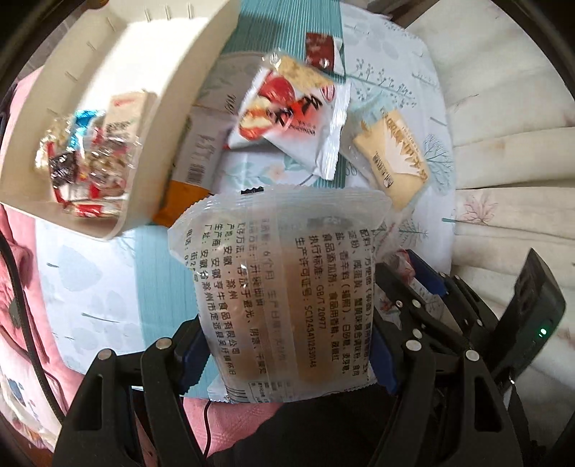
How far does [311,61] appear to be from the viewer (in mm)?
202

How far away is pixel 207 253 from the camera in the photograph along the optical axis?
7.8 cm

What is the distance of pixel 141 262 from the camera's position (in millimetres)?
201

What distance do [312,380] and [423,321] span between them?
3.70 inches

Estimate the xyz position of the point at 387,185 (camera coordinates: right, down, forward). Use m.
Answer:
(0.124, -0.071, 0.244)

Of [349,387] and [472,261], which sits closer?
[349,387]

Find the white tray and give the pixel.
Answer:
[173, 89]

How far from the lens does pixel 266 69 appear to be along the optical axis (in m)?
0.179

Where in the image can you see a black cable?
(28, 340)

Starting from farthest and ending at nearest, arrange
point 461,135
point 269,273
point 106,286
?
point 461,135, point 106,286, point 269,273

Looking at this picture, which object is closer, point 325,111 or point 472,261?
point 325,111

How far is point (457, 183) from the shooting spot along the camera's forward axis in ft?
0.910

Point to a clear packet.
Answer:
(284, 287)

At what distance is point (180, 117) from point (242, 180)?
0.095m

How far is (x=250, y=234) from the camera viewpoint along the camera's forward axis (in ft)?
0.266

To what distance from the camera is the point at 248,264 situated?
0.251 feet

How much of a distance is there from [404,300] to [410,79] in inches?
13.75

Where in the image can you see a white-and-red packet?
(290,118)

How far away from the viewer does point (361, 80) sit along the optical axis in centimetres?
22.9

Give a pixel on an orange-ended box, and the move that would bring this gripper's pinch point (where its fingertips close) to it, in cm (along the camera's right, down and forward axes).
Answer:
(179, 201), offset (-10.4, -7.6, 6.7)

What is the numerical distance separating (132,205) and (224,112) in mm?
140

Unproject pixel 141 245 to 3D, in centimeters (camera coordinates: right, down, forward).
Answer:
(-15.4, 0.3, 20.0)
